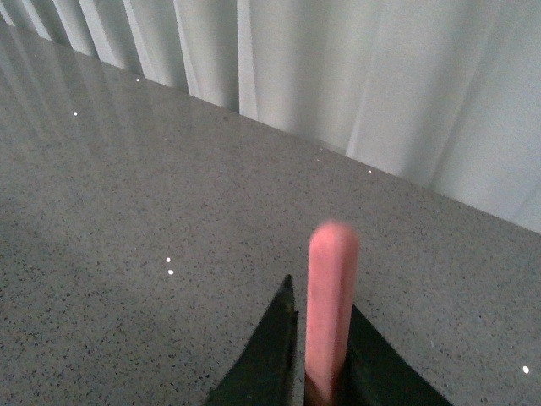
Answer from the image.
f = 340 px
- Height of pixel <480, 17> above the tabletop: 18.7 cm
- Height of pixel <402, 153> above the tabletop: 2.5 cm
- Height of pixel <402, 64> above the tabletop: 13.9 cm
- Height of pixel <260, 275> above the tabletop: 0.0 cm
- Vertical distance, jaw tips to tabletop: 19.6 cm
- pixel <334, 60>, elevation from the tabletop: 11.0 cm
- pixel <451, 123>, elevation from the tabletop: 6.7 cm
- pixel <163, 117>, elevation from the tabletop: 0.0 cm
